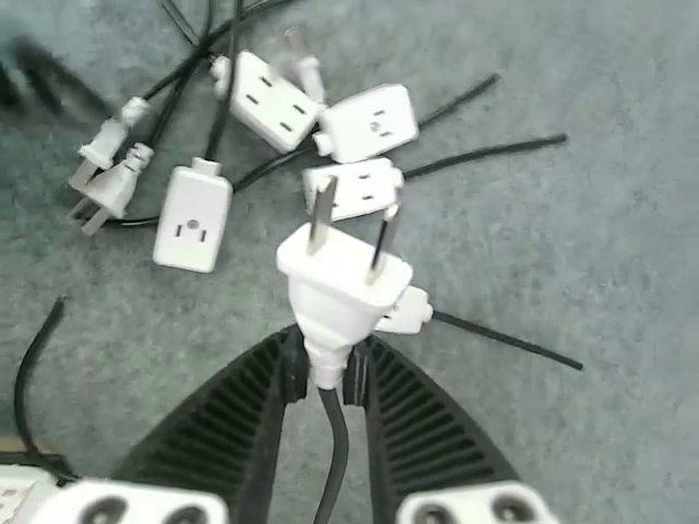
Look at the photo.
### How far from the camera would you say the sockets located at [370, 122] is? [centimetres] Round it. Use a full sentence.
The sockets located at [370, 122] has a depth from the camera of 28cm.

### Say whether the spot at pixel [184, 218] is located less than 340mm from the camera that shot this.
Yes.

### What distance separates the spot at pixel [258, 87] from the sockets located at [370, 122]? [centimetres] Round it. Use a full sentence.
Taking depth into account, the spot at pixel [258, 87] and the sockets located at [370, 122] are 6cm apart.

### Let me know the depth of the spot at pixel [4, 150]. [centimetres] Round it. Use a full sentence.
The distance between the lens and the spot at pixel [4, 150] is 24cm.

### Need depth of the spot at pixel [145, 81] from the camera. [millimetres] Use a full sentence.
Measured from the camera, the spot at pixel [145, 81] is 258mm away.

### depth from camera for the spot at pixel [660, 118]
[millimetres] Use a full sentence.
The camera sees the spot at pixel [660, 118] at a depth of 376mm.

